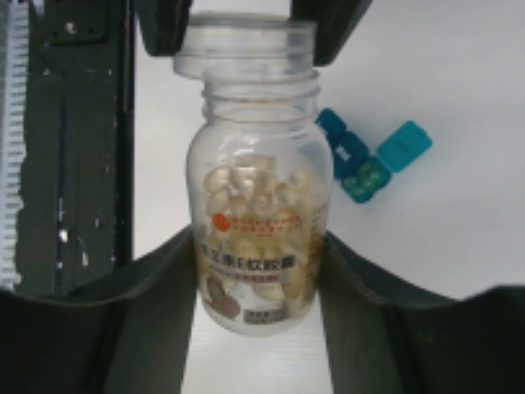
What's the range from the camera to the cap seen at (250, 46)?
8.0 cm.
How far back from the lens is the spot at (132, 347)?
The camera is 7.3 cm from the spot at (132, 347).
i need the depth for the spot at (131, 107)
33.5 cm or so.
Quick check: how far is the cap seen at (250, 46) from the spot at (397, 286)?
About 7.1 cm.
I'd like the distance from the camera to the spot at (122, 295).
7.1 cm, roughly.
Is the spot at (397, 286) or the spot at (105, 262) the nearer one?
Should be the spot at (397, 286).
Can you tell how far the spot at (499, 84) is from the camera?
29.8 cm, roughly.
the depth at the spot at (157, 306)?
The depth is 9.0 cm.
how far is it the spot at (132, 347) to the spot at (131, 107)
About 31.1 cm, straight-line.
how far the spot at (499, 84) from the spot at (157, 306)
They're about 35.3 cm apart.
